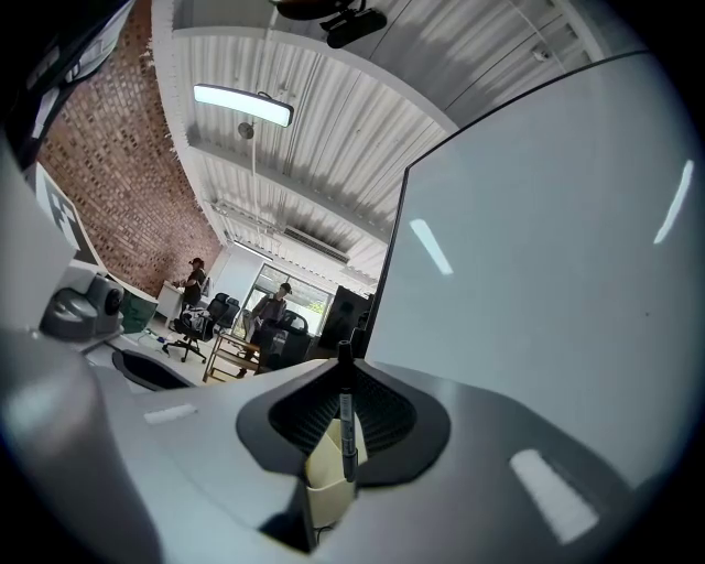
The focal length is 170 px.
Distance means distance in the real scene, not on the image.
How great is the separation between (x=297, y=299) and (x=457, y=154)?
172.30 inches

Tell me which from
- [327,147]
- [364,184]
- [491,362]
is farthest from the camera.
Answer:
[364,184]

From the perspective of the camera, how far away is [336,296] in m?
1.70

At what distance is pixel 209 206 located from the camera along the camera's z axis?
8.972 ft

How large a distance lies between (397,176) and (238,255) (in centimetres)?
453.5

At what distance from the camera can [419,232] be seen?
31.5cm

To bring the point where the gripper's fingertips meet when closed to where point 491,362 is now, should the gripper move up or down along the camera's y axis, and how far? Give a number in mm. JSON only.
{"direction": "down", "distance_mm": 30}

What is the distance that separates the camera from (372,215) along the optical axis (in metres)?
2.30

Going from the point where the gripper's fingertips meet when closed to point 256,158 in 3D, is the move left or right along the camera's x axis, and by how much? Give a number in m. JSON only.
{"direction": "left", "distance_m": 1.302}

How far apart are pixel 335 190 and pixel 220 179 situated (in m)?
2.27

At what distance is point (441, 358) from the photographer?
6.82 inches

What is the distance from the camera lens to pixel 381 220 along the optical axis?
2351 millimetres

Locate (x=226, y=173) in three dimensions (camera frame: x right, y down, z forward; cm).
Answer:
(-212.7, -180.3, 216.2)

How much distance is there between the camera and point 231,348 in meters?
3.26

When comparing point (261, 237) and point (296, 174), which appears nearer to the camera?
point (296, 174)

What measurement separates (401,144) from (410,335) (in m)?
1.79

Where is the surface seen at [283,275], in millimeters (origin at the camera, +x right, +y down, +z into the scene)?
(-1919, -93, 4537)

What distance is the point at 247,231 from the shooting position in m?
3.77

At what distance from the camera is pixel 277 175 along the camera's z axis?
196.8 cm

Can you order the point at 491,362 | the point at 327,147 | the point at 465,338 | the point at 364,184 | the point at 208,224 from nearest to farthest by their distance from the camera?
the point at 491,362 → the point at 465,338 → the point at 327,147 → the point at 364,184 → the point at 208,224

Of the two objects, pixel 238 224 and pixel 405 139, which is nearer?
pixel 405 139

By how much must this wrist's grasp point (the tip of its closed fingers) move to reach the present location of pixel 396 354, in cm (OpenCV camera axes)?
(7.3, 5.8, 12.4)

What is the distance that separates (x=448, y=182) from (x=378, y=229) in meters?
2.28

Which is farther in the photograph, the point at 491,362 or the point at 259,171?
the point at 259,171

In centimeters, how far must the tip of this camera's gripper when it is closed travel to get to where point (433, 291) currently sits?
18.0

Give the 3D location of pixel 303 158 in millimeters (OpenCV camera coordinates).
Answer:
(-578, -1469, 1720)

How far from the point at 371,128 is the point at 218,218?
3.95m
